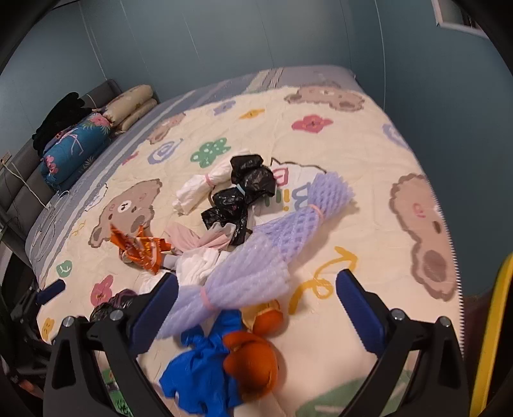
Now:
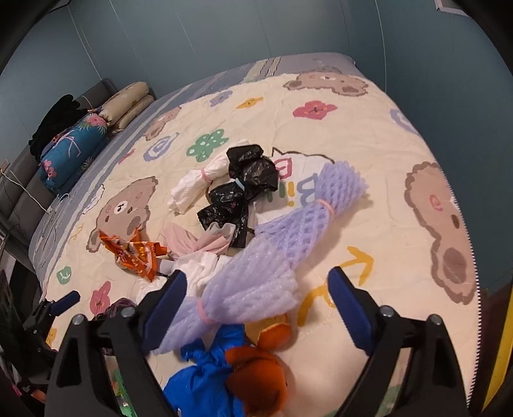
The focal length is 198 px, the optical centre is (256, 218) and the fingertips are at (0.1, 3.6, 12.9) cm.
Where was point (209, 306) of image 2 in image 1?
[211, 292]
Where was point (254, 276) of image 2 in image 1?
[252, 267]
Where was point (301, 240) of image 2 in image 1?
[294, 238]
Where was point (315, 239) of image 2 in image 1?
[306, 238]
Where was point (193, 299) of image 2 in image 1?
[196, 287]
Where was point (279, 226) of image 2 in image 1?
[275, 227]
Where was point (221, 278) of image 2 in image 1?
[224, 267]
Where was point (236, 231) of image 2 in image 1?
[236, 231]
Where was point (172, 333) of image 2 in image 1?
[176, 318]
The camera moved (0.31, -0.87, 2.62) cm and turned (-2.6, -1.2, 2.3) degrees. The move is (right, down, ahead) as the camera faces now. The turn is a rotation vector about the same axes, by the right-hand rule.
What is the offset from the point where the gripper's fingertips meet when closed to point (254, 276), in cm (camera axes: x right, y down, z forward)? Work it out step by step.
Match in image 1: (252, 267)
Lens distortion: too large to triangulate
Depth: about 13.3 cm
Right of the camera: about -0.1 cm
Down from the camera: about 4.1 cm
From the fingertips = (right, down, depth) - fingertips = (-0.1, 4.1, 13.3) - (0.1, 3.6, 12.9) = (-0.2, 0.5, 0.4) cm
Would the fingertips close on that exact spot? yes
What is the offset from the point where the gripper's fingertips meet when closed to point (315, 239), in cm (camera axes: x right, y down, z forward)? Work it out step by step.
Match in image 1: (306, 238)
Lens distortion: small
Without the rotation = (306, 238) rotated by (2.6, 1.2, -2.3) degrees = (311, 227)
Parallax in y = 227 - 239 = -12 px
Pixels from centre = 227 - 218 = 9 px
Depth = (focal length * move down - pixels from centre * move ahead) / parallax = (198 * (-0.87) - 9 * 2.62) / (-12) = (-172.26 - 23.58) / (-12) = -195.84 / (-12) = 16.3 cm
Right of the camera: about 5.0 cm
Down from the camera: about 1.8 cm
From the fingertips = (right, down, depth) - fingertips = (5.0, 1.8, 16.3) - (0.1, 3.6, 12.9) = (4.9, -1.8, 3.4) cm
Would the fingertips close on that exact spot? no
